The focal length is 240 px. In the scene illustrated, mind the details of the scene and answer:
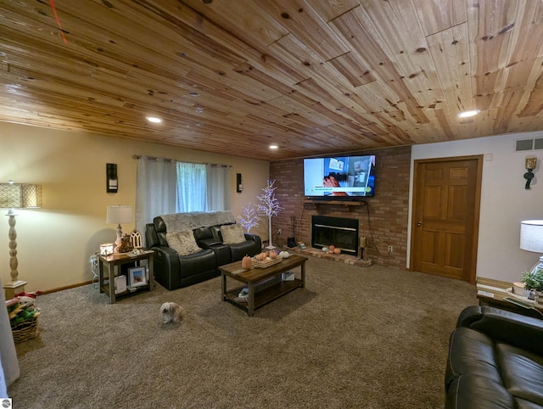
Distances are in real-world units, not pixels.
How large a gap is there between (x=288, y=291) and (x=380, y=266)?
2.31 m

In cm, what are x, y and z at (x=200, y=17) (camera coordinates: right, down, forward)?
(-33, -87, 110)

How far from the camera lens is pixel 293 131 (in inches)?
125

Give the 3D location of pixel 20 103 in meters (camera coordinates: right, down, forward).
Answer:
(-2.36, -0.95, 2.22)

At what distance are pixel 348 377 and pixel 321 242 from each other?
379 centimetres

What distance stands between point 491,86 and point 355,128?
1372 mm

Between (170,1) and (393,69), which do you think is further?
(393,69)

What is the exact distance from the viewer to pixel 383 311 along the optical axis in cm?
279

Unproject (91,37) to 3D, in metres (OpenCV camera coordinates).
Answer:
(-0.95, -0.88, 1.24)

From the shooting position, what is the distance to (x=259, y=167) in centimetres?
609

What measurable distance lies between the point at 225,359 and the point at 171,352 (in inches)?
19.3

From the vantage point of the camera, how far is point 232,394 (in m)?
1.65

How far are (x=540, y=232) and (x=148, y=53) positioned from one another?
349cm

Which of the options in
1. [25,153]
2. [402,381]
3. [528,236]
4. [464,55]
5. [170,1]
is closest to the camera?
[170,1]

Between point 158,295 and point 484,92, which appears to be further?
point 158,295

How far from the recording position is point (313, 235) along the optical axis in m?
5.63

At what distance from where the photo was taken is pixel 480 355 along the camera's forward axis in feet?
4.61

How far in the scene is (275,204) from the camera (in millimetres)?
6219

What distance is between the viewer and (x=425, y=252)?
418 cm

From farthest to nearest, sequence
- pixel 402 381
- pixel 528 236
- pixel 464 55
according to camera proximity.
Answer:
1. pixel 528 236
2. pixel 402 381
3. pixel 464 55

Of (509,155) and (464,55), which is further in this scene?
(509,155)

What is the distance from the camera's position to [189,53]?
1.37 m

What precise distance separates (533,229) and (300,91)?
254 centimetres
